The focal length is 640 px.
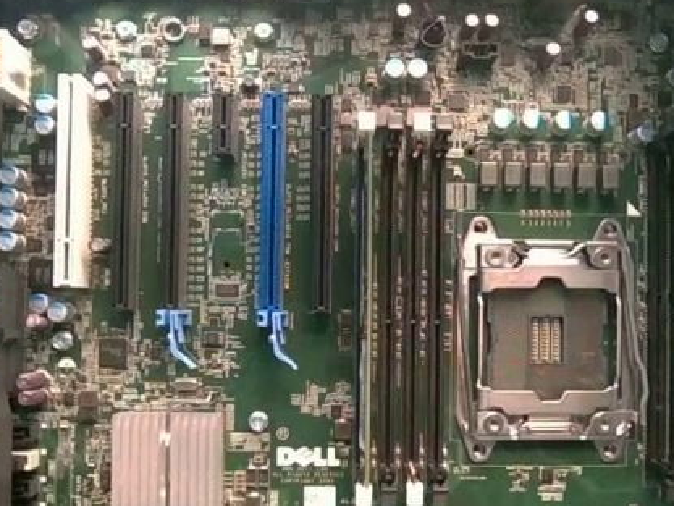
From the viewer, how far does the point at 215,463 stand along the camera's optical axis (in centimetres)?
25.7

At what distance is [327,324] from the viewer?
27.0 cm

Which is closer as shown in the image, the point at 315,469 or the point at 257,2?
the point at 315,469

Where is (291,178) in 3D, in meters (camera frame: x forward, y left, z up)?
(0.277, 0.019, 0.031)

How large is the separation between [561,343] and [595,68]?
0.121 meters

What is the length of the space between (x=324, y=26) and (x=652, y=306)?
18.6 cm

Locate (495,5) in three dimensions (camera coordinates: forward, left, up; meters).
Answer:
(0.284, -0.069, 0.107)

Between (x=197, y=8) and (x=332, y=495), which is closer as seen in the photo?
(x=332, y=495)

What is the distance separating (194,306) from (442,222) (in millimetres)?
111

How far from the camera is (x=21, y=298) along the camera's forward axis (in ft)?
0.865

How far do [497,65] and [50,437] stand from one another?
0.249m

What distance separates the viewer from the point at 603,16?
11.23 inches

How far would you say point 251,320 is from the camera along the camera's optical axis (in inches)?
10.64

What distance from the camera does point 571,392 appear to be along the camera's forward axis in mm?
263

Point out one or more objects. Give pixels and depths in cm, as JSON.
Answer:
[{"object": "ram", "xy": [364, 317], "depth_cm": 26.6}, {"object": "socket", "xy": [547, 337], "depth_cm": 26.8}]

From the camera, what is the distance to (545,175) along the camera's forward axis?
0.272 meters

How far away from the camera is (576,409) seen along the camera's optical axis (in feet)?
0.858
